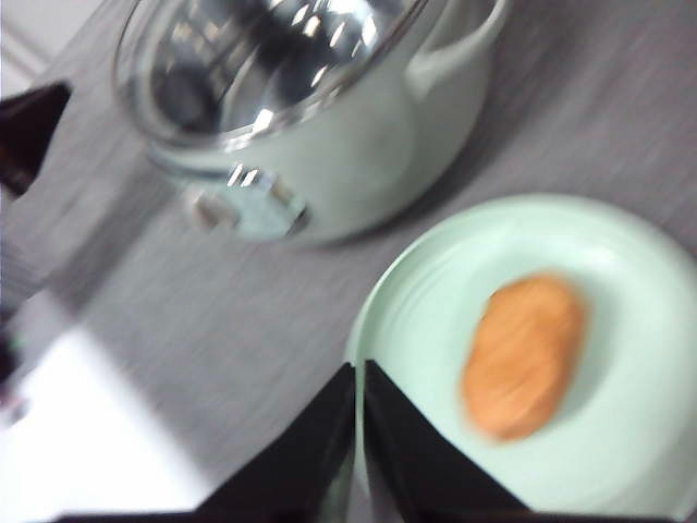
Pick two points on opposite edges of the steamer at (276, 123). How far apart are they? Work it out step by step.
True span ~ 24.1 cm
Edge pixels: (132, 123), (474, 123)
Span in the image = 474 - 132 = 342 px
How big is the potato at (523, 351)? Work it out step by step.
True span ~ 9.9 cm
Edge pixels: (495, 438), (550, 273)
Span in the image = sqrt((550 - 495)**2 + (438 - 273)**2) = 174 px
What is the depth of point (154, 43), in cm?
39.0
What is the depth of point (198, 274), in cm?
43.0
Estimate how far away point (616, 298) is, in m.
0.288
